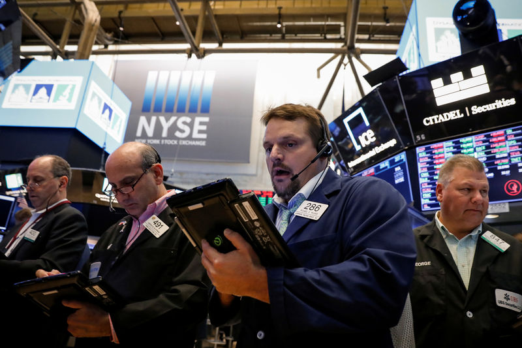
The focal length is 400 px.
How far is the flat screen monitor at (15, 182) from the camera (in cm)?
591.0
